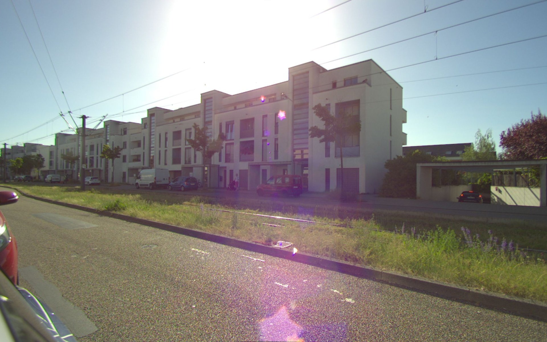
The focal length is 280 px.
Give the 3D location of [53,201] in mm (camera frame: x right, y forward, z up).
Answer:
(-11420, 15042, -1599)

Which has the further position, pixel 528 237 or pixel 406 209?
pixel 406 209

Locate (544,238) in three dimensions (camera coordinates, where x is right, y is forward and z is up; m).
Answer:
(6.55, 6.77, -1.59)

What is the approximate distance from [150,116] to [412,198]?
149 feet

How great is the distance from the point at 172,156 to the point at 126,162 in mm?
19353

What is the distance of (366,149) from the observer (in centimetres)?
2565

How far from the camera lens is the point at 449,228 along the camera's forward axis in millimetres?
8339

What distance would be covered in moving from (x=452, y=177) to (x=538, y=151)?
637 centimetres

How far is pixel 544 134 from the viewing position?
20.8m

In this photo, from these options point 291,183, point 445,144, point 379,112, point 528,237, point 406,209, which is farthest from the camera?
point 445,144

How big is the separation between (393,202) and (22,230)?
18.0 meters

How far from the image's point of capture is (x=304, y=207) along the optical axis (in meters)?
14.4

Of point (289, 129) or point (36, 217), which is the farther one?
point (289, 129)

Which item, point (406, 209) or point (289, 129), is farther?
point (289, 129)

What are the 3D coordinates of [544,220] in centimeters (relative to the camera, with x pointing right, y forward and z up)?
(1030, 1061, -181)

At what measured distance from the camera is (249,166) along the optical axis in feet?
98.9

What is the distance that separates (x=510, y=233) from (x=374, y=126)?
2098 centimetres

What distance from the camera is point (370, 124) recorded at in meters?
26.5

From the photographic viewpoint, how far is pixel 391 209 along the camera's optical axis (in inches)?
539

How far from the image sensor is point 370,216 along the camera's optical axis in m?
11.1

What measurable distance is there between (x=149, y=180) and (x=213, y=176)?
7647mm

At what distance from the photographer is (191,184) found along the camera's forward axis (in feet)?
99.9

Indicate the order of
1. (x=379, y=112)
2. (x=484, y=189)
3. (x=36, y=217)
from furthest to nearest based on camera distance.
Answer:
(x=484, y=189) > (x=379, y=112) > (x=36, y=217)
